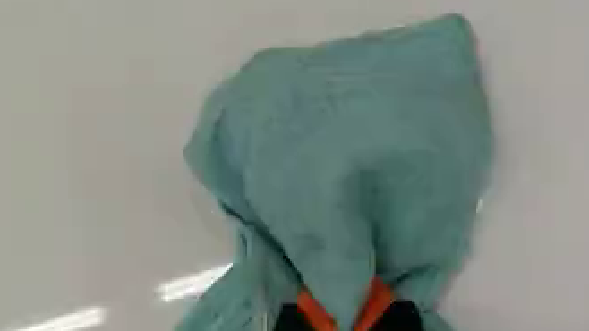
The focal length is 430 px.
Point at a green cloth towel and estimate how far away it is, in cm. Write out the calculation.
Location: (344, 152)
Edges: (215, 195), (472, 216)
Span in pixels = √((472 − 215)² + (216 − 195)²) = 258 px
Actual span ≈ 12.7 cm
Distance = focal length × actual span ÷ span in pixels = 430 × 12.7 ÷ 258 = 21.2 cm
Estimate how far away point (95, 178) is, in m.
0.27
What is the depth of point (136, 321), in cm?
24.9
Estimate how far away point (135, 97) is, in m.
0.28
